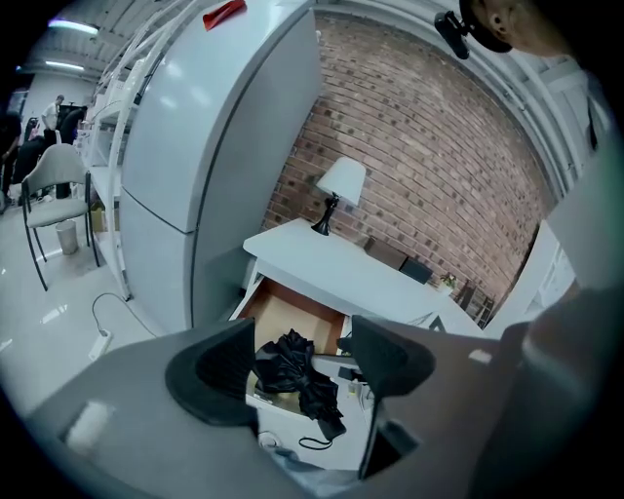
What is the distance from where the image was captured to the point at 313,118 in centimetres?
69.6

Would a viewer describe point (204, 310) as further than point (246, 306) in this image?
Yes

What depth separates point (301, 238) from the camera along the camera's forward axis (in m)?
0.53

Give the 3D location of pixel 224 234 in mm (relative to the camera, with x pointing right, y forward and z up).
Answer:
(-328, 520, 52)

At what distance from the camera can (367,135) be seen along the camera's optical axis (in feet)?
2.25

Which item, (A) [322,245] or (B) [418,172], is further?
(B) [418,172]

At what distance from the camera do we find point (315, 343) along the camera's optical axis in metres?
0.43

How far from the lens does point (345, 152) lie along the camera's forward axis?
0.73 meters

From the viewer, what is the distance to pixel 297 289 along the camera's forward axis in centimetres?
38.1

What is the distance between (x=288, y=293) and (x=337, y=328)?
0.20 meters

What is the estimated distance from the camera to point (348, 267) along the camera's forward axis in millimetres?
475

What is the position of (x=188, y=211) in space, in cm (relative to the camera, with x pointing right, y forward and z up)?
(-29.8, 29.7, 8.8)

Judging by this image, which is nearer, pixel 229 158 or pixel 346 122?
pixel 229 158

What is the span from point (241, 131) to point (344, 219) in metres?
0.67

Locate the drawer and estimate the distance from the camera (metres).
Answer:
[292, 315], 0.477 metres

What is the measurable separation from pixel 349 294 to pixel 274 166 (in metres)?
0.64

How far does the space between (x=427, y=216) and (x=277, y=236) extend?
0.89 metres

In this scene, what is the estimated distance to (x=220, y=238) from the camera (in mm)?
505

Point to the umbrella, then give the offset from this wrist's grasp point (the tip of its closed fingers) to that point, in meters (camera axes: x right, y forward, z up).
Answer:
[292,368], offset (-0.046, 0.161, -0.215)
